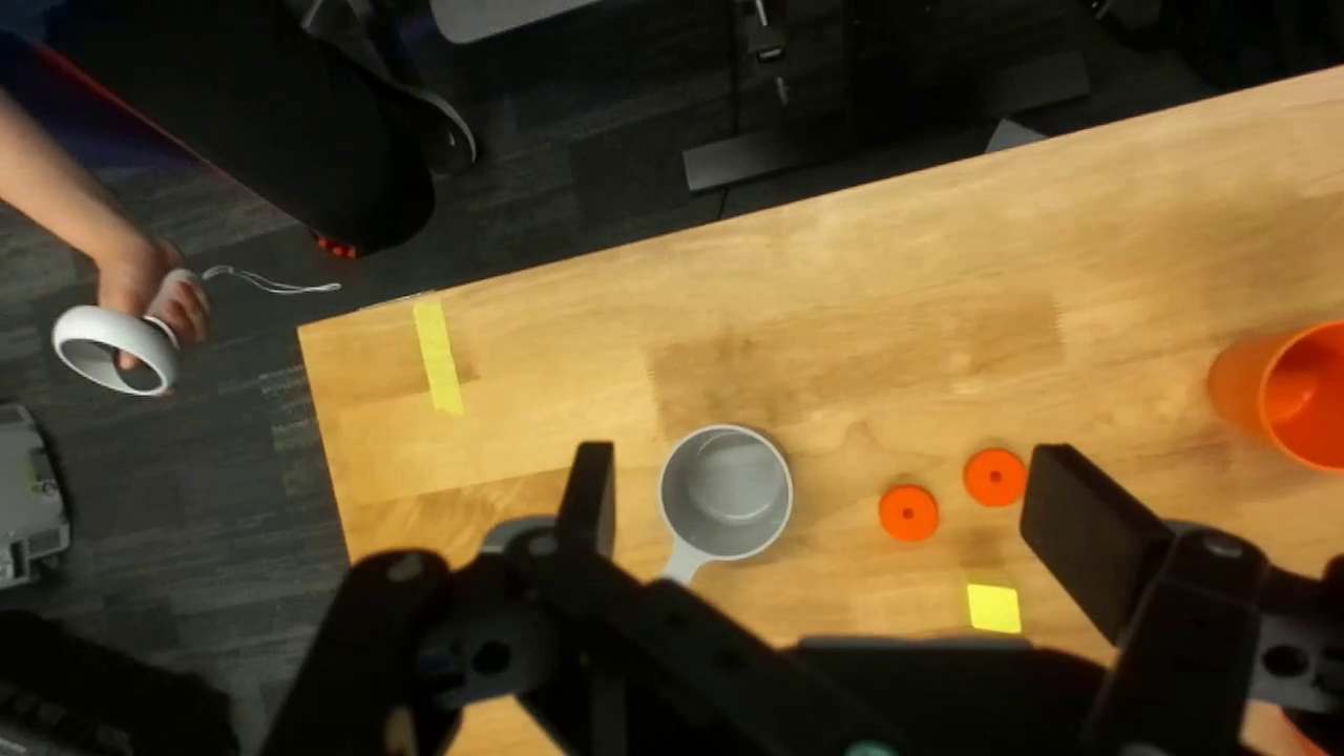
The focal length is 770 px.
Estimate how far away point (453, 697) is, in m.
0.113
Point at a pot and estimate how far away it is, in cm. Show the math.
Position in the image: (728, 491)
Edge pixels: (719, 424), (731, 561)
Span in pixels = √((731 - 719)² + (561 - 424)²) = 138 px
Physical span ≈ 9.5 cm
Depth = focal length × physical span / span in pixels = 770 × 9.5 / 138 = 53.0 cm
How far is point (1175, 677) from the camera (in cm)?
8.2
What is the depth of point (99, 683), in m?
1.520
